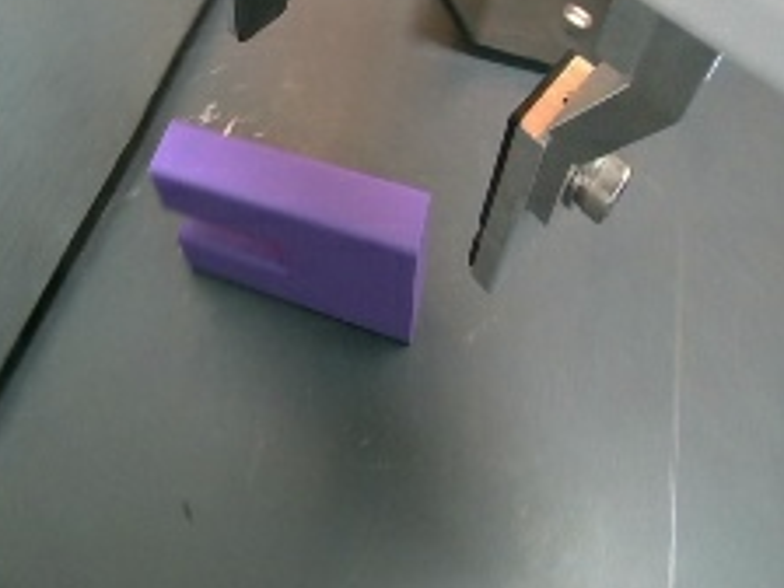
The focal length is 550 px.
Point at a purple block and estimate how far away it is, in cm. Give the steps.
Position in the image: (327, 239)
Edge pixels: (157, 181), (422, 269)
Apparent size = √((422 - 157)² + (269 - 181)²) = 279 px
Real size ≈ 9.8 cm
Depth = focal length · real size / apparent size = 550 · 9.8 / 279 = 19.3 cm
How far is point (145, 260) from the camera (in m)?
0.246
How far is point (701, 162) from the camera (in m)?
0.244
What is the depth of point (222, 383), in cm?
21.9
